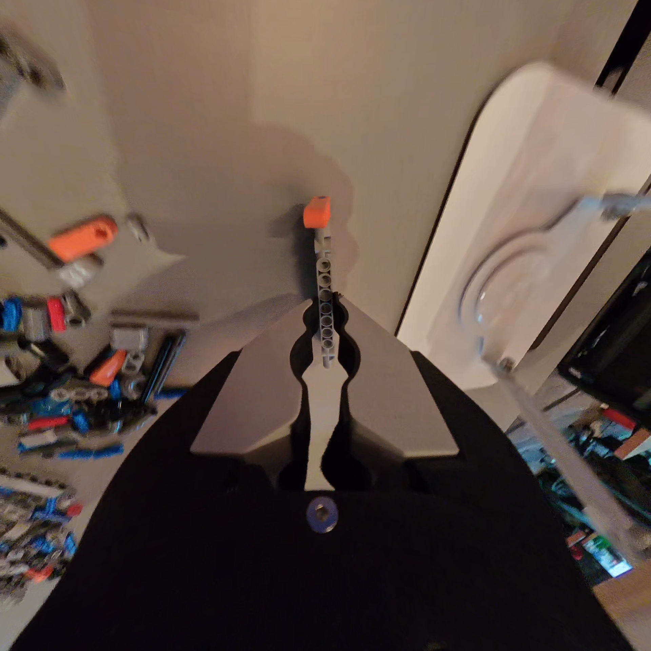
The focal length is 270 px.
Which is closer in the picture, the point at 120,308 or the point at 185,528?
the point at 185,528

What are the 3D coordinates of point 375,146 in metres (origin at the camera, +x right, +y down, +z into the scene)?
(0.024, -0.085, 0.129)

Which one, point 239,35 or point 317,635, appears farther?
point 239,35

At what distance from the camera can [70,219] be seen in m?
0.108

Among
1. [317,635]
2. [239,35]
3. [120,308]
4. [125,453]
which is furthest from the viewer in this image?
[125,453]

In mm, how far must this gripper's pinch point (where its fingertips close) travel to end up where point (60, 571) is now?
311

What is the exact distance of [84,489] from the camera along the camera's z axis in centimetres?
18.6

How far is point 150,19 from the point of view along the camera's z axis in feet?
0.285

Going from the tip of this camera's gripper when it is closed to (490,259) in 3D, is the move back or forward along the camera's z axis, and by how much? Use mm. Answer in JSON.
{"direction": "forward", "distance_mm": 32}

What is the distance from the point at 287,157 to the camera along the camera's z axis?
4.72 inches

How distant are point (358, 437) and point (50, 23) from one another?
0.490ft

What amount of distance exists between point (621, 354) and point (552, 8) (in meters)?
1.158

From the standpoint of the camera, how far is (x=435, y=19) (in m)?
0.110

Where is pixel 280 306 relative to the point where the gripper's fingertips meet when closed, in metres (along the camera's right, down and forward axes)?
(-0.027, 0.003, 0.007)

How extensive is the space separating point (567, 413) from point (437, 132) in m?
3.600

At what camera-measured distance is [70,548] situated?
209 mm

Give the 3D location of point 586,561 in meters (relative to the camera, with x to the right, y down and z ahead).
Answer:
(2.005, 1.810, 2.096)

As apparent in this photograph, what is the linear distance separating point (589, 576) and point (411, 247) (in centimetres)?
335.0

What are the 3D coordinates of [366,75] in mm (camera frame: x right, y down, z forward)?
(17, -104, 113)

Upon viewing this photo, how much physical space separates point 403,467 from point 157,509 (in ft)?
0.167

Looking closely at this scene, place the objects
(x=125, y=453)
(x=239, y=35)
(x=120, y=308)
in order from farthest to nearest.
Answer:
1. (x=125, y=453)
2. (x=120, y=308)
3. (x=239, y=35)

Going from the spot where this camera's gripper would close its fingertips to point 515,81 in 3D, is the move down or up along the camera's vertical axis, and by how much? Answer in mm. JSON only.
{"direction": "up", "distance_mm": 102}

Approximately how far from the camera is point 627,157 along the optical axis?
0.588 ft

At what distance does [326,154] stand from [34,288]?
0.139m

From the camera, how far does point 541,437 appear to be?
18.4 centimetres

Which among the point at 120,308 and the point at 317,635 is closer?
the point at 317,635

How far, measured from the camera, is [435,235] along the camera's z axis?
16.5 centimetres
